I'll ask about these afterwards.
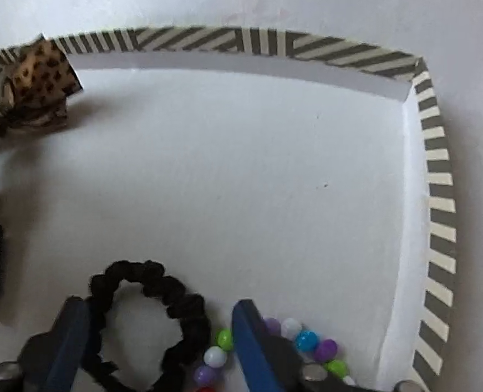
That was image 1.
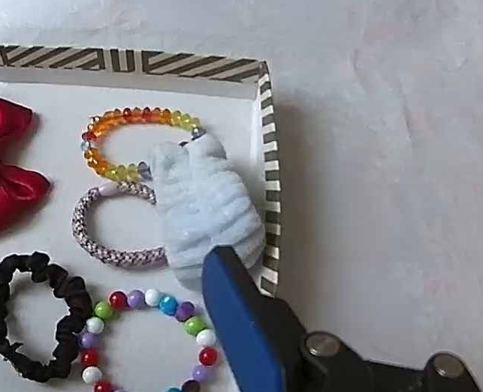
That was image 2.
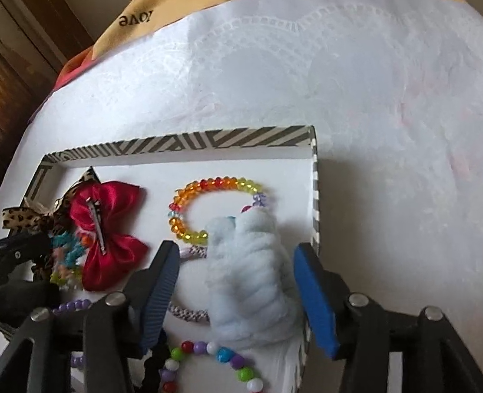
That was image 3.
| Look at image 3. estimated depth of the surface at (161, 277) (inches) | 3.7 |
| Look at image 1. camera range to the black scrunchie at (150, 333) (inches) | 5.5 |
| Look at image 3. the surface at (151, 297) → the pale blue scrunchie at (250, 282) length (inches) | 2.1 |
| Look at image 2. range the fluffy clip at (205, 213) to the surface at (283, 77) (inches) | 5.8 |
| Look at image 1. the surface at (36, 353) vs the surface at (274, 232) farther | surface at (274, 232) |
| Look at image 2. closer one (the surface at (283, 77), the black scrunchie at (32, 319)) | black scrunchie at (32, 319) |
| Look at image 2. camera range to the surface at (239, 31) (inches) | 12.7 |
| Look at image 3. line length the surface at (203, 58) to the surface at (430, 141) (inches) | 8.7 |
